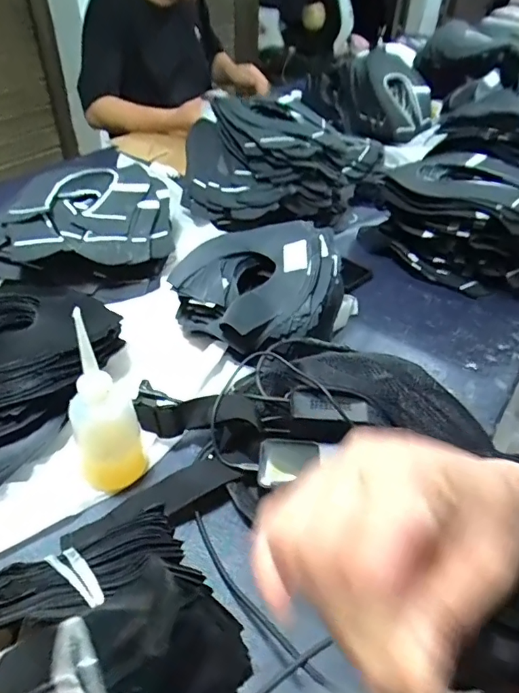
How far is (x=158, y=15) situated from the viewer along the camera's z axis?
4.523ft

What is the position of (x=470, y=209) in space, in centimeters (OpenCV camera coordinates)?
(29.6, -19.3, 69.2)

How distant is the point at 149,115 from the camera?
1.256m

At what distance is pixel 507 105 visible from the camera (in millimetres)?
848

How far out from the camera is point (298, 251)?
0.638 m

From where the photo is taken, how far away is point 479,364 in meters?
0.646

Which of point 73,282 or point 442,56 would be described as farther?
point 442,56

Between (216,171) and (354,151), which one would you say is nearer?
(216,171)

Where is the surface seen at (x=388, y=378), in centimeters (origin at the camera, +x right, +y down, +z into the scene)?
(14.1, 3.5, 53.8)

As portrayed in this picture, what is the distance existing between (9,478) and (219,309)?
0.961ft

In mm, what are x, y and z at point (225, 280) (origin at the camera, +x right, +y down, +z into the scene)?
(-44, -84, 625)

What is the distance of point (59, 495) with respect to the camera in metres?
0.477

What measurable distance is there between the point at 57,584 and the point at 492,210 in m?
0.674

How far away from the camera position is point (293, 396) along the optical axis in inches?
19.83

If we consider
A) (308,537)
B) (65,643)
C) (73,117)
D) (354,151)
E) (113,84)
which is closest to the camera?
(308,537)

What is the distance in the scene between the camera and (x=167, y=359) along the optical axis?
0.659 meters

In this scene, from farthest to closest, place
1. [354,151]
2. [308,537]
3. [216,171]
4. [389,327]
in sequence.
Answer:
[354,151] > [216,171] > [389,327] > [308,537]

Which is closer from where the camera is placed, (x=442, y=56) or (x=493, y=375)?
(x=493, y=375)

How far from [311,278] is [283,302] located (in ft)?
0.154

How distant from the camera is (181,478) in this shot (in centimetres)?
47.1

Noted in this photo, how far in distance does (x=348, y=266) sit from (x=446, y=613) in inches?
28.66

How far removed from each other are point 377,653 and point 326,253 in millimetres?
551

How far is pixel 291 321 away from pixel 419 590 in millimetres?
468
